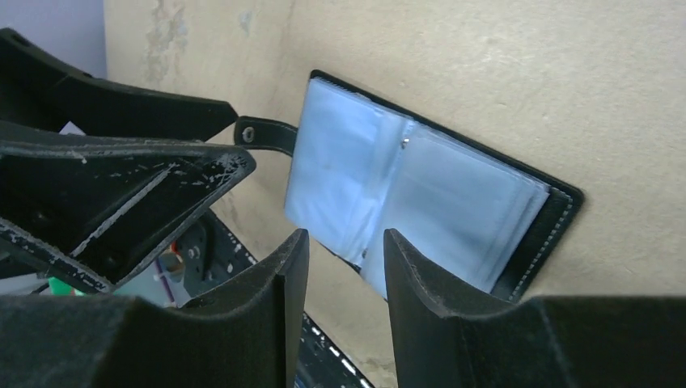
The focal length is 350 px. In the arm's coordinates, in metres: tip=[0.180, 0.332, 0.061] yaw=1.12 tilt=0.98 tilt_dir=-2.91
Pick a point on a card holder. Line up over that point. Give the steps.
Card holder: pixel (389, 173)
Going straight down, the gripper lands at: (402, 218)
Error right in the image ≈ -0.010 m
Error up in the image ≈ 0.022 m
Image right, in the arm's axes = (cos(yaw), sin(yaw)) = (cos(1.12), sin(1.12)) = (0.436, 0.900)
Image up, in the arm's axes = (-sin(yaw), cos(yaw)) = (-0.900, 0.436)
Move = error right · image right + error up · image up = -0.010 · (0.436, 0.900) + 0.022 · (-0.900, 0.436) = (-0.024, 0.001) m
New position = tip + move = (0.180, 0.332) + (-0.024, 0.001) = (0.156, 0.333) m
Distance to move = √((-0.024)² + 0.001²) = 0.024 m
Lined up already (within 0.02 m)? 0.024 ≥ 0.02, so no
